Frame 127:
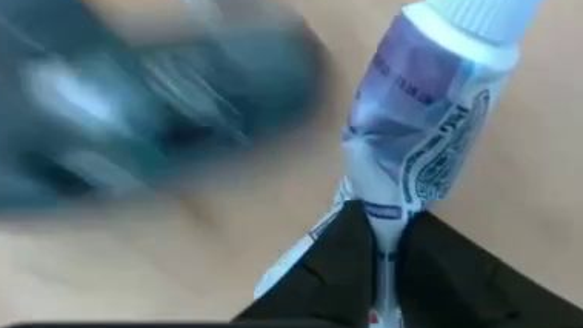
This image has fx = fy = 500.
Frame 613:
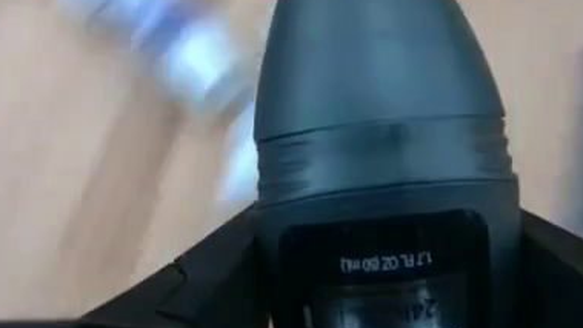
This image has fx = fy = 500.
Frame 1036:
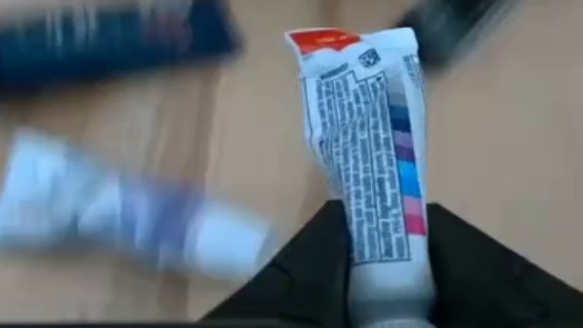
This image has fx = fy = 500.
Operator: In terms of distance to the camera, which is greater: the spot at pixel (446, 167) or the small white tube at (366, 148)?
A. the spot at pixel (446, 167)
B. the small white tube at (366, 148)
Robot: A.
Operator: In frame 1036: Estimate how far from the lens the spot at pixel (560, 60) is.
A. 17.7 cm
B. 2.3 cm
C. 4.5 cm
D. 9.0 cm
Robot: A.
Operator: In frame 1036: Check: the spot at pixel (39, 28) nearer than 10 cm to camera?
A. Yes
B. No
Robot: B.
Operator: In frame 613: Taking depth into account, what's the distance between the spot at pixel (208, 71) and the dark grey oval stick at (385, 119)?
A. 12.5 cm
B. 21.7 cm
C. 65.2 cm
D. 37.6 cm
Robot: A.
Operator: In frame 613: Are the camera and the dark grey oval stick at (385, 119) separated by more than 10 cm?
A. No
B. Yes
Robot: A.
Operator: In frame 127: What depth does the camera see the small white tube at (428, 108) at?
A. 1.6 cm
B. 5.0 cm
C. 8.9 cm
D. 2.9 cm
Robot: C.
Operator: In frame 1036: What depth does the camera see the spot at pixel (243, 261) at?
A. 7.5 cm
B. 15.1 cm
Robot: B.
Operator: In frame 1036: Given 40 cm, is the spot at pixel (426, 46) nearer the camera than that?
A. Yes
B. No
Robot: A.
